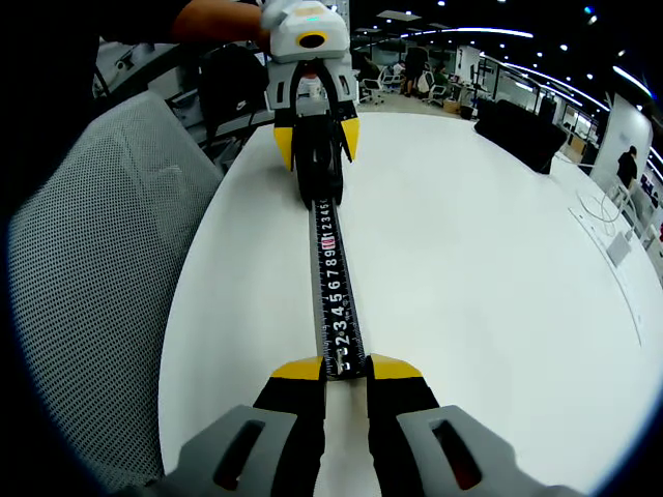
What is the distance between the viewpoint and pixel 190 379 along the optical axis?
11.2 cm

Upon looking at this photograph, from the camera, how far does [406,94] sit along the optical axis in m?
3.782

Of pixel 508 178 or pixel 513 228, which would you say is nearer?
pixel 513 228

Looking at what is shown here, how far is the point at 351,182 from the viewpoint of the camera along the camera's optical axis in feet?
0.834

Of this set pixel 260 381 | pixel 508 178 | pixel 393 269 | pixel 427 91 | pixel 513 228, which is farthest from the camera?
pixel 427 91

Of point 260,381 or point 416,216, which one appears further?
point 416,216

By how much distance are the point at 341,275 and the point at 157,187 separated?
0.234 m

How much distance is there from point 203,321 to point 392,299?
0.480 feet

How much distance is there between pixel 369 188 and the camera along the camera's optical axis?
0.800ft

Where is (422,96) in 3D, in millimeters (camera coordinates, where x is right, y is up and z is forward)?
(1748, 3356, 3569)

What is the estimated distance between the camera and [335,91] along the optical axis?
187 millimetres

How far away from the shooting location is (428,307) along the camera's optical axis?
0.146 m

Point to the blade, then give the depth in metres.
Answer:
(334, 300), 0.143 metres

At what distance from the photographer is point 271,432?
0.150ft

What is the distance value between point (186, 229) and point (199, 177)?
0.282 ft

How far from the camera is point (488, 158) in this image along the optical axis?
1.052 feet

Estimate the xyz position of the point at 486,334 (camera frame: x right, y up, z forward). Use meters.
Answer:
(0.106, -0.059, 0.127)

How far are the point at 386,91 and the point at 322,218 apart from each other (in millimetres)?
5280
